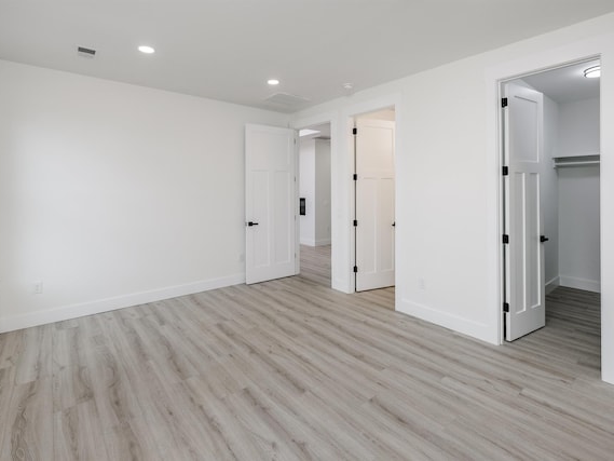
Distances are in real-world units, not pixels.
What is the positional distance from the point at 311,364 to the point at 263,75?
303 cm

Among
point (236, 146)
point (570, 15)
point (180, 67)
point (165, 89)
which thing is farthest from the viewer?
point (236, 146)

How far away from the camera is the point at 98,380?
2575 millimetres

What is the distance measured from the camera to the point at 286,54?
129 inches

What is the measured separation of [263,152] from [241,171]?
1.51 feet

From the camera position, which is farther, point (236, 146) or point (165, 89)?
point (236, 146)

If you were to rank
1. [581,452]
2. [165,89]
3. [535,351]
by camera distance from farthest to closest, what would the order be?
[165,89]
[535,351]
[581,452]

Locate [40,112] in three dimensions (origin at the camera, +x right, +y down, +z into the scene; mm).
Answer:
(-2775, -1224, 3579)

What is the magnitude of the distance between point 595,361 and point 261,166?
4.43 m

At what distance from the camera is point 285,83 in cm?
414

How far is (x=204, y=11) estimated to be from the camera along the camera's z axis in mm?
2496

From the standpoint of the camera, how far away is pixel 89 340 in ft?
10.8

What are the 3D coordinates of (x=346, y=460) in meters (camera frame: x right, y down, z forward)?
(0.21, 1.19, 1.80)

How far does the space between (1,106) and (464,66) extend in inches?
179

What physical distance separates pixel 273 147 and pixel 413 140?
235cm

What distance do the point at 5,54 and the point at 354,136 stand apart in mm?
3802

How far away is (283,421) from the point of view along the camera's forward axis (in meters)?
2.11

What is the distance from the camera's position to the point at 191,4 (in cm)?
241

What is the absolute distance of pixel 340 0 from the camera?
2378mm

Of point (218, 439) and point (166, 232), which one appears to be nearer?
point (218, 439)

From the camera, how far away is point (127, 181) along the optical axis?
419cm

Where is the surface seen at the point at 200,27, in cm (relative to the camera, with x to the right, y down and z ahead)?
(-85, -161, 274)

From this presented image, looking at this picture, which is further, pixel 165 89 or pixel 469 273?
pixel 165 89
